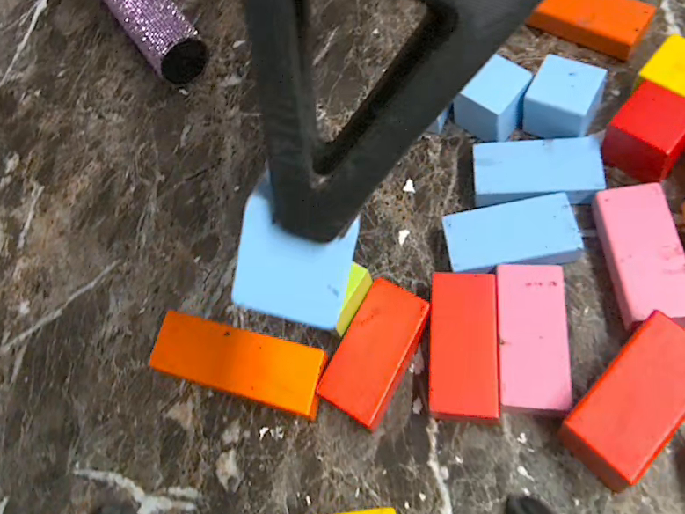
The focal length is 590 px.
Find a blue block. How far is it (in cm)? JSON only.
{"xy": [525, 231], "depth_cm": 28.2}
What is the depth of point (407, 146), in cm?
13.3
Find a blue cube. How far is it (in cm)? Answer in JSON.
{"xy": [565, 95], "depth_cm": 29.3}
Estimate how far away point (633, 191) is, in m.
0.277
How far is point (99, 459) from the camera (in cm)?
29.9
